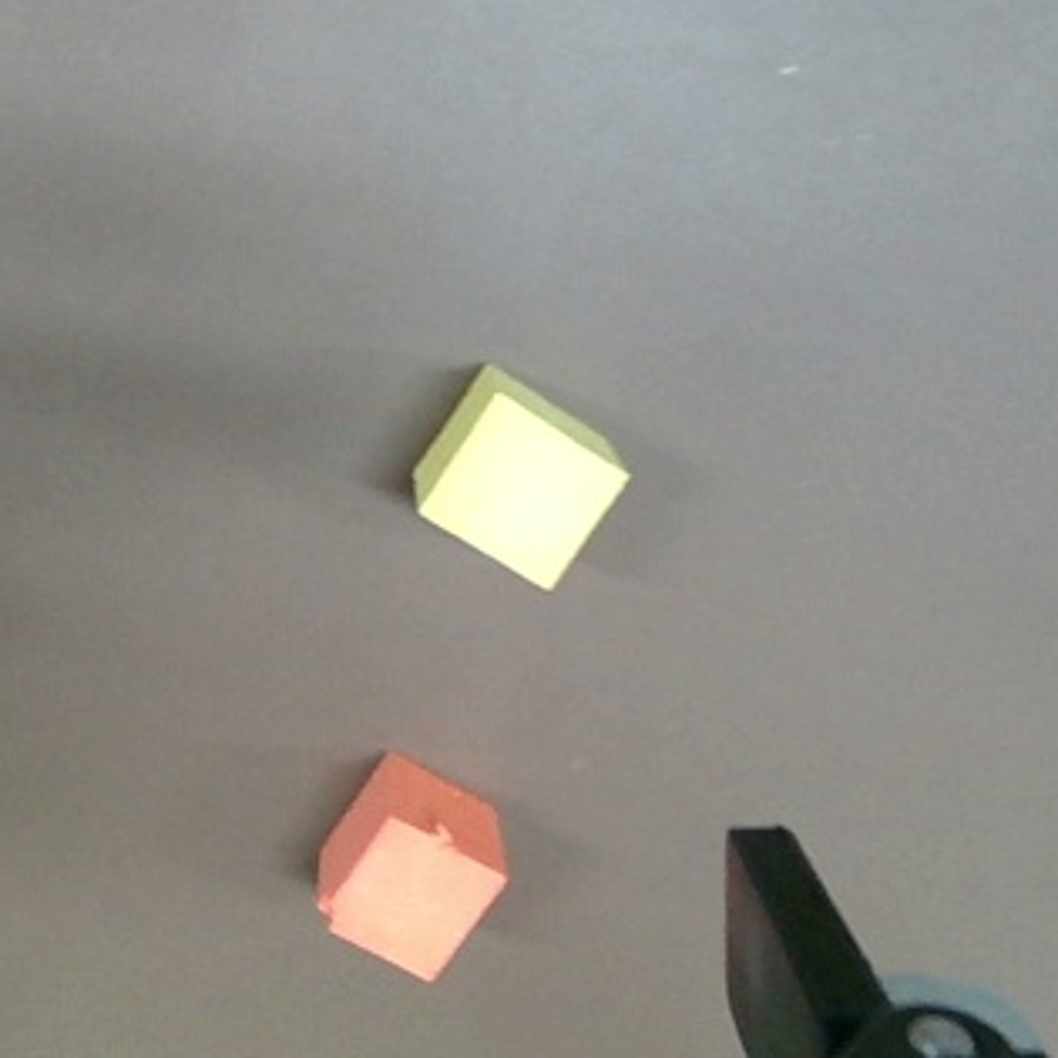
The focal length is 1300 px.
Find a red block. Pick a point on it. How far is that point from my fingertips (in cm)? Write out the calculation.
Where the fingertips would meet: pixel (349, 848), depth ≈ 16.4 cm
Red block: pixel (414, 864), depth ≈ 55.2 cm
Forward = object depth − fingertip depth = 55.2 − 16.4 = 38.8 cm
Right of the fingertips ≈ 0.2 cm
Down from the fingertips ≈ 14.9 cm
Distance = √(forward² + right² + down²) = √(38.8² + 0.2² + 14.9²) = 41.6 cm
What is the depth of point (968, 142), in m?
0.552
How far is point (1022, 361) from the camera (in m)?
0.574
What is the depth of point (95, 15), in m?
0.526
